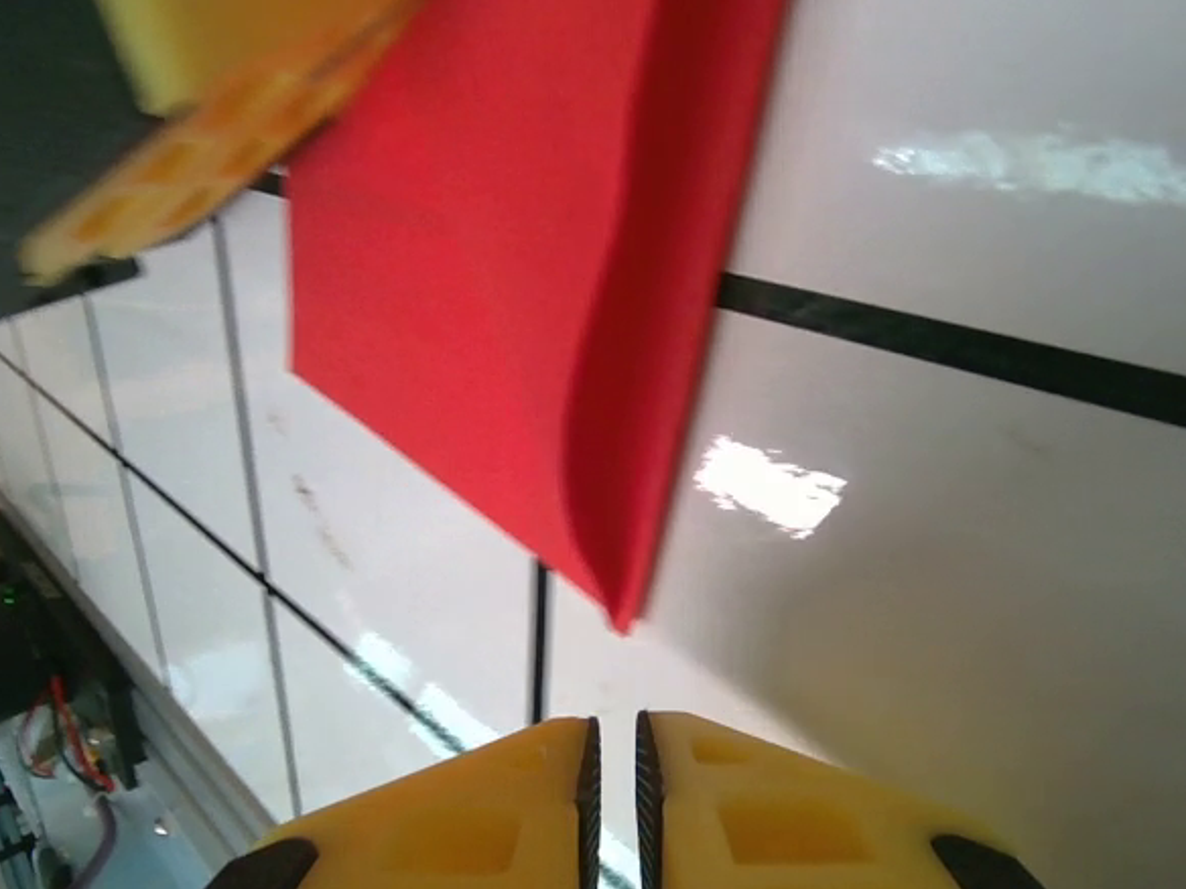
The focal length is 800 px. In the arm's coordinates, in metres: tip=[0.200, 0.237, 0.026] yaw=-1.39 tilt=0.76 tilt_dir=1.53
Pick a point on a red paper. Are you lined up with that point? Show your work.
Red paper: pixel (514, 212)
Going straight down, the gripper lands at: (712, 688)
Offset right in the picture ≈ -0.031 m
Offset up in the picture ≈ 0.060 m
Picture right, in the arm's axes = (cos(yaw), sin(yaw)) = (cos(-1.39), sin(-1.39)) = (0.180, -0.984)
Picture up, in the arm's axes = (-sin(yaw), cos(yaw)) = (0.984, 0.180)
Move = offset right · picture right + offset up · picture up = -0.031 · (0.180, -0.984) + 0.060 · (0.984, 0.180) = (0.053, 0.041) m
Target = tip + move = (0.200, 0.237) + (0.053, 0.041) = (0.253, 0.278) m
Length of the move = √(0.053² + 0.041²) = 0.067 m
Lined up (within 0.02 m)? 0.067 ≥ 0.02, so no
